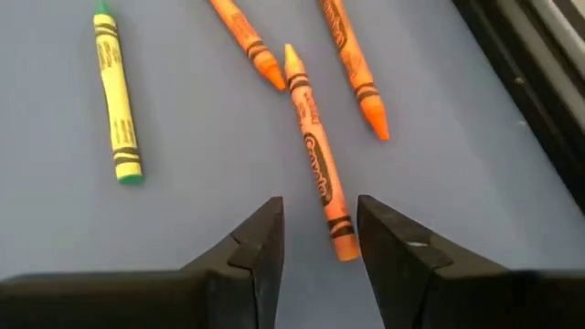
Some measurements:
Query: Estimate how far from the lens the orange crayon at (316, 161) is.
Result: 11.5 cm
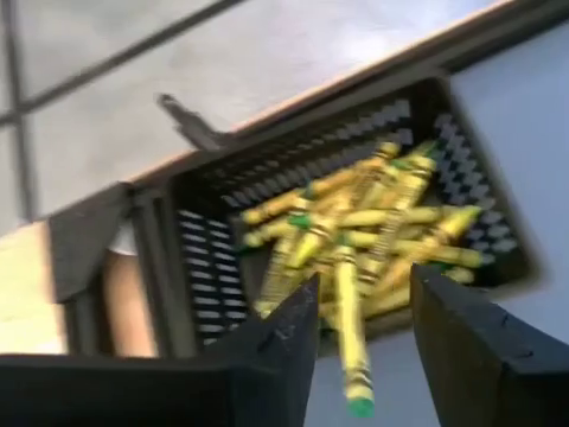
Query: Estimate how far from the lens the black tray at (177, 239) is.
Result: 19.8 cm
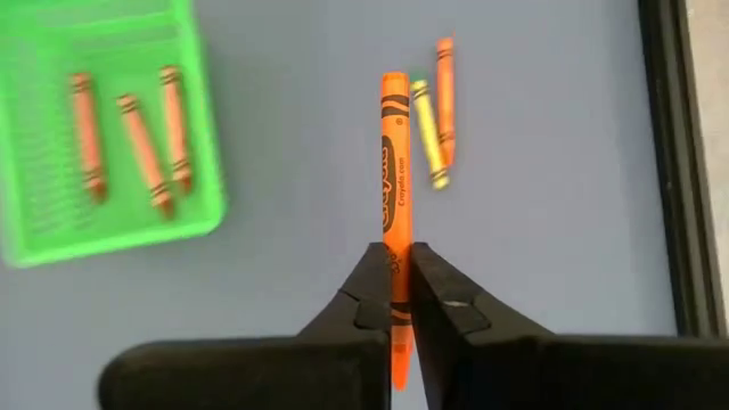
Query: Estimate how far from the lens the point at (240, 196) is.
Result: 25.9 cm
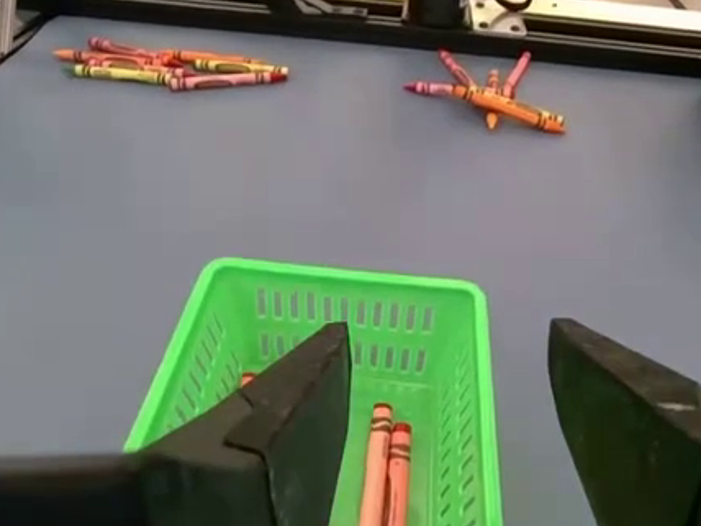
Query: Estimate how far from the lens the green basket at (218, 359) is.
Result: 21.6 cm
